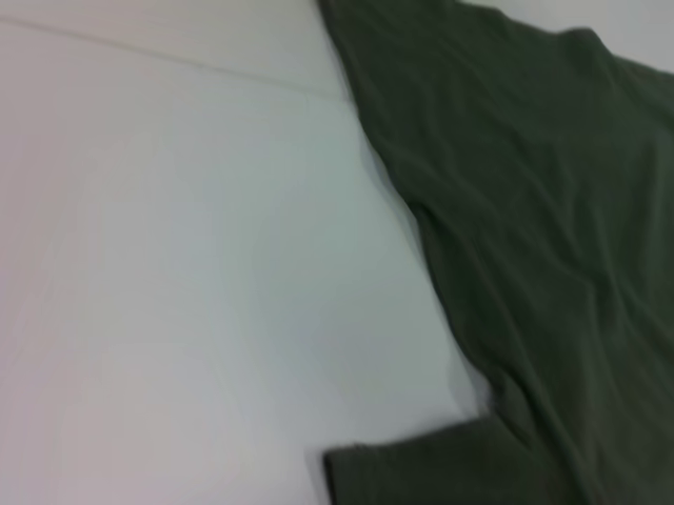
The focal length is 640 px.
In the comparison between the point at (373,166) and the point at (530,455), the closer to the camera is the point at (530,455).
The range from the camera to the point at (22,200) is 26.2cm.
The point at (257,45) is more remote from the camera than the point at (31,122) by 11.9cm.
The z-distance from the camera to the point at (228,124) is 34.8cm.
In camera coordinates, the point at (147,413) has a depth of 22.6cm.
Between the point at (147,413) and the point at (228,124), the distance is 17.6cm.
